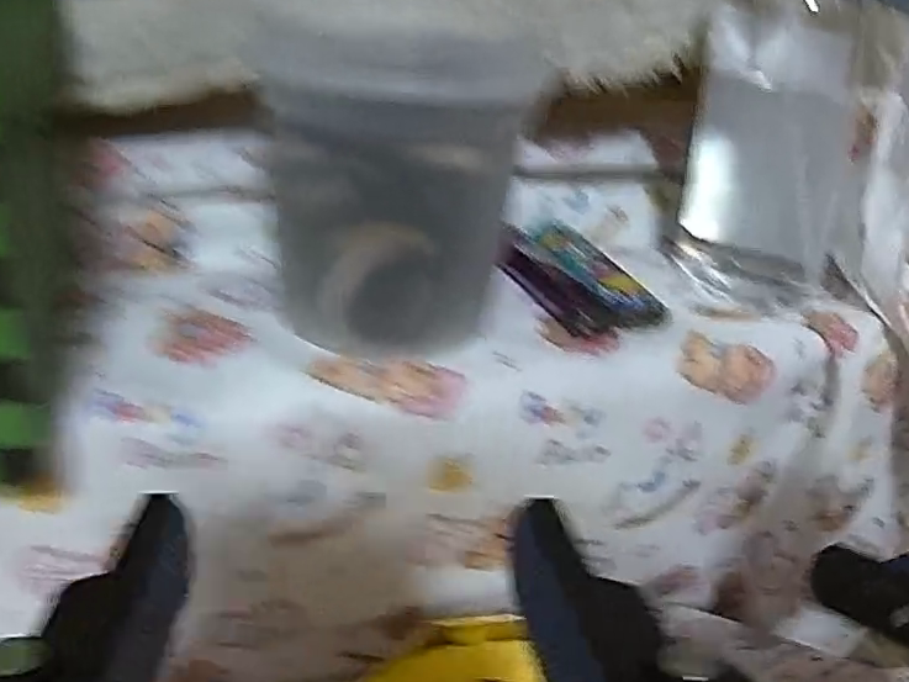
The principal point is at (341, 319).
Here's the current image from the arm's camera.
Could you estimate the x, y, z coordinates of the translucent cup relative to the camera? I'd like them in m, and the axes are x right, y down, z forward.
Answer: [0.014, -0.039, 0.220]
